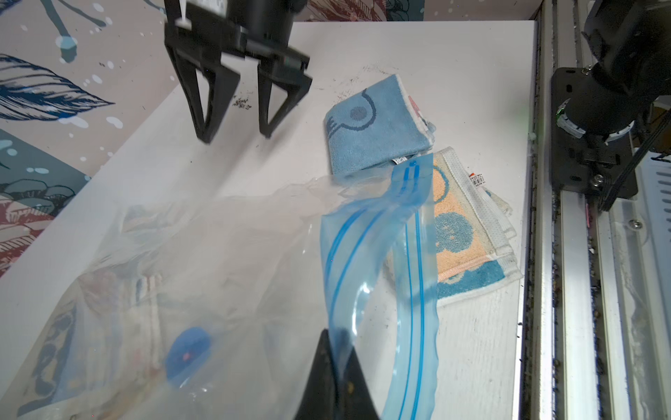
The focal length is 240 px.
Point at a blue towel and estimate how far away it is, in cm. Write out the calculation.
Pixel: (378, 128)
Edge pixels: (330, 152), (418, 108)
Span in the image = sqrt((418 - 330)**2 + (152 - 108)**2) = 98 px
Physical span ~ 14.2 cm
Depth = focal length * physical span / span in the image = 240 * 14.2 / 98 = 34.8 cm
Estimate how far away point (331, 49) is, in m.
0.505
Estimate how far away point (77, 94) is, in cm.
44.2
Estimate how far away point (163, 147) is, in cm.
45.7
